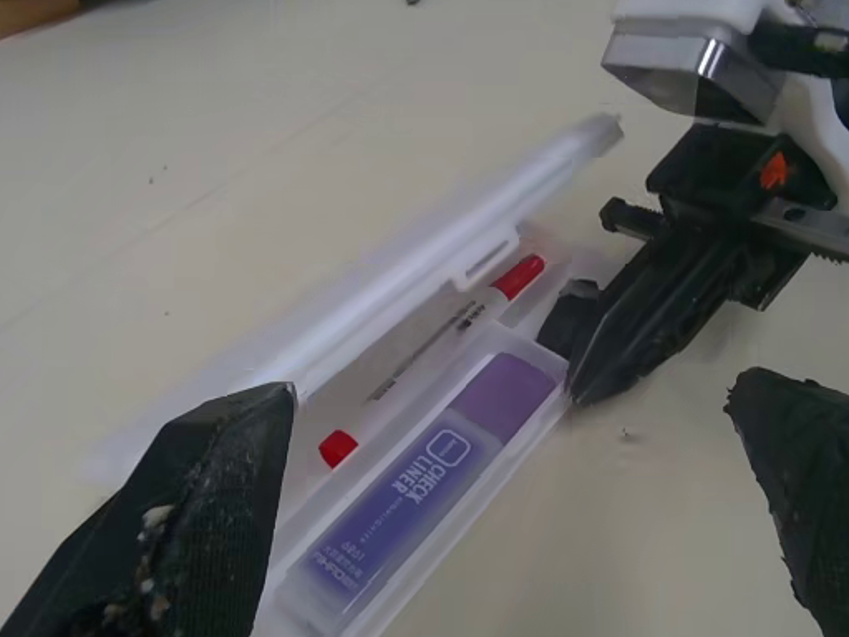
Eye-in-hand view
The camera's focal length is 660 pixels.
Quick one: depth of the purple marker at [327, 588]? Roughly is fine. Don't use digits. Nineteen centimetres.
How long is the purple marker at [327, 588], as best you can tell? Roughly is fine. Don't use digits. Twelve centimetres.
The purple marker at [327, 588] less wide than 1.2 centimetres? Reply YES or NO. NO.
